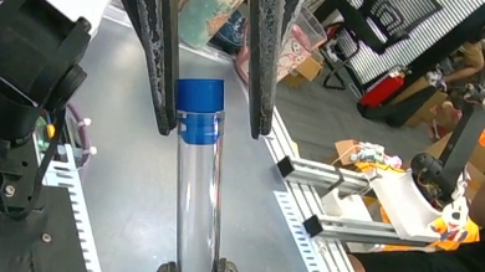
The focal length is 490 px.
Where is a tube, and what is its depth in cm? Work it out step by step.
Location: (200, 97)
Endpoints: (178, 218), (219, 218)
Span in pixels = 219 − 178 = 41 px
True span ≈ 1.1 cm
Distance from the camera = focal length × true span / span in pixels = 490 × 1.1 / 41 = 13.1 cm
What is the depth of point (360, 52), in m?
4.130
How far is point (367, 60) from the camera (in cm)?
412.6
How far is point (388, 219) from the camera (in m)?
0.961
